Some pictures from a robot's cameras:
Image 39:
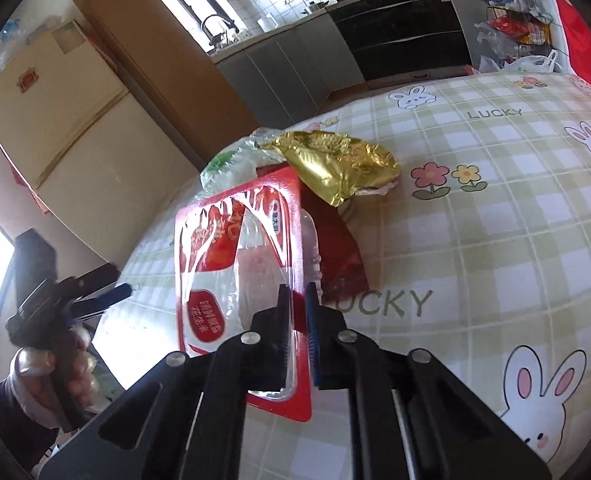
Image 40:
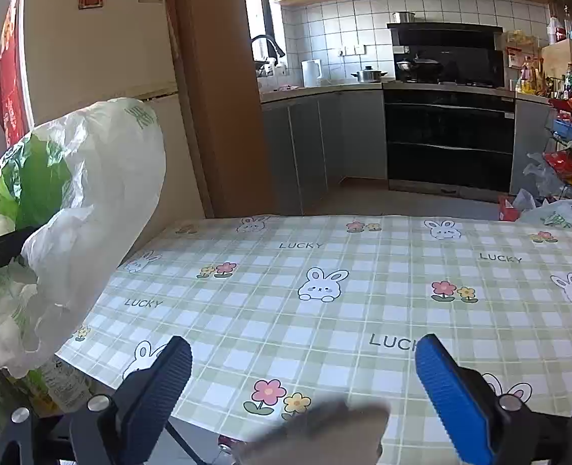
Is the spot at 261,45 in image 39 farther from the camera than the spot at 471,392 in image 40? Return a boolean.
true

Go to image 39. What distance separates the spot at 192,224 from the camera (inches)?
6.7in

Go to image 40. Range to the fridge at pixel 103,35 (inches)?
23.9in

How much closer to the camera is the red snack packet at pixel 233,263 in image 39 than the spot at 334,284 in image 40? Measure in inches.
15.0in

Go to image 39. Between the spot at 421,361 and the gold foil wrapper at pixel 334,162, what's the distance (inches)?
6.6in

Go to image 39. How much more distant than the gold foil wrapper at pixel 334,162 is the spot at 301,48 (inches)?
48.5in

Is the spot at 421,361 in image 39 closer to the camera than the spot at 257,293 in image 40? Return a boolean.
true

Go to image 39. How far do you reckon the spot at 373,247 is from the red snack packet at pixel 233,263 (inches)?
4.7in

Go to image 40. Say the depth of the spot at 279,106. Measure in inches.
57.5in

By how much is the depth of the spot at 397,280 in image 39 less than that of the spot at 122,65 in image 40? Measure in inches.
20.5in

